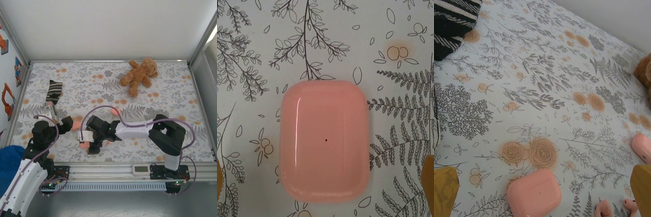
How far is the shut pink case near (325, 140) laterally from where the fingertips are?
2 millimetres to the right
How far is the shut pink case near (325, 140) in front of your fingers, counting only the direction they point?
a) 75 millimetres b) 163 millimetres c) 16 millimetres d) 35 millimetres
c)
